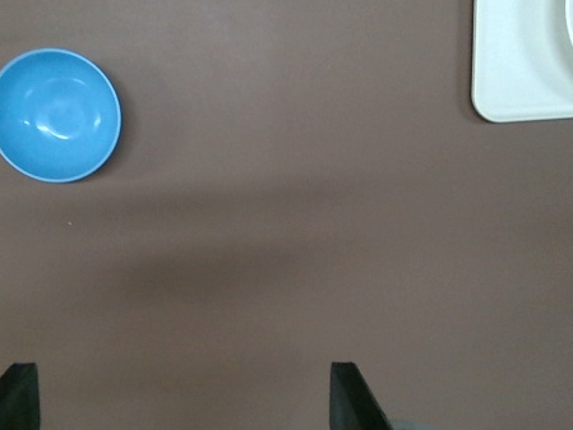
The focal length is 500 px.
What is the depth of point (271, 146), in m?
0.565
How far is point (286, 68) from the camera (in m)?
0.551
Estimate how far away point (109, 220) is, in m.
0.570
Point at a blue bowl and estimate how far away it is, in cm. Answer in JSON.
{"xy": [52, 105], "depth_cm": 53.1}
